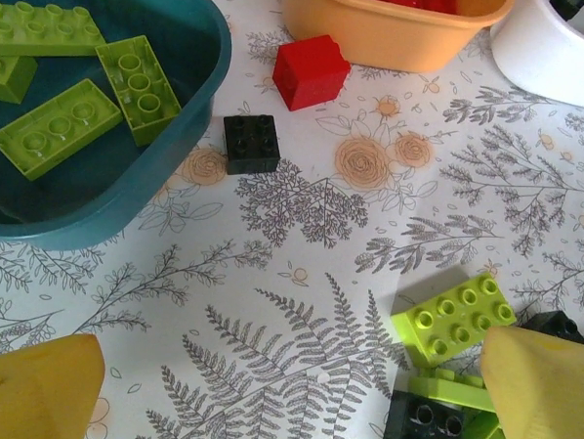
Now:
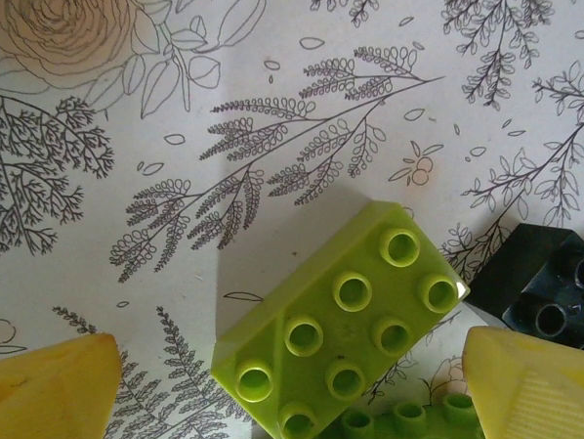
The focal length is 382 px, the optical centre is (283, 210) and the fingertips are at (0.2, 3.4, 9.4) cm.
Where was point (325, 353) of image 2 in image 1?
[454, 320]
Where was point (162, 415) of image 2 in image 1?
[357, 343]
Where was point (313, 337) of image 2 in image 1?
[451, 310]
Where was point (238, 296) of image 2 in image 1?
[404, 298]
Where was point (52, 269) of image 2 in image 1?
[330, 256]
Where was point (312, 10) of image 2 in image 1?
[454, 195]
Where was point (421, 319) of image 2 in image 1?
[496, 320]
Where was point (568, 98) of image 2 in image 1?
[558, 265]
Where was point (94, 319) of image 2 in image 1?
[340, 284]
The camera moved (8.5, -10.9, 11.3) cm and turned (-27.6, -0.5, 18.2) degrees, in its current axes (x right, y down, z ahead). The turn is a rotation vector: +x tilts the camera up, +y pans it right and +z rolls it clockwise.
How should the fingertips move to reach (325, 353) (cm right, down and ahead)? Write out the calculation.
Same point in image 1: (454, 320)
Lens distortion: small
Corrected for the turn = (454, 320) rotated by (27.6, 0.5, -18.2) degrees = (457, 74)
Shift in y = 74 - 353 = -279 px
Pixels from centre = 74 - 210 = -136 px
Depth = (focal length * move down - pixels from centre * move ahead) / shift = (382 * (-10.9) - (-136) * 11.3) / (-279) = (-4163.8 - (-1536.8)) / (-279) = -2627 / (-279) = 9.4 cm
Right of the camera = (x - centre x) * depth / focal length = (325 - 283) * 9.4 / 382 = 1.0 cm
Down from the camera = (y - centre y) * depth / focal length = (353 - 210) * 9.4 / 382 = 3.5 cm
From the fingertips = (right, down, depth) - fingertips = (1.0, 3.5, 9.4) - (0.2, 3.4, 9.4) = (0.8, 0.1, 0.0) cm
Between the fingers? yes
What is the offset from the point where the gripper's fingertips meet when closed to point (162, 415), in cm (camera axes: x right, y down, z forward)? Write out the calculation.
Same point in image 1: (357, 343)
Lens distortion: small
Corrected for the turn = (357, 343) rotated by (27.6, 0.5, -18.2) degrees = (366, 127)
Shift in y = 127 - 415 = -288 px
Pixels from centre = 127 - 210 = -83 px
Depth = (focal length * move down - pixels from centre * move ahead) / shift = (382 * (-10.9) - (-83) * 11.3) / (-288) = (-4163.8 - (-937.9)) / (-288) = -3225.9 / (-288) = 11.2 cm
Right of the camera = (x - centre x) * depth / focal length = (162 - 283) * 11.2 / 382 = -3.5 cm
Down from the camera = (y - centre y) * depth / focal length = (415 - 210) * 11.2 / 382 = 6.0 cm
From the fingertips = (right, down, depth) - fingertips = (-3.5, 6.0, 11.2) - (0.2, 3.4, 9.4) = (-3.7, 2.6, 1.8) cm
Between the fingers? no
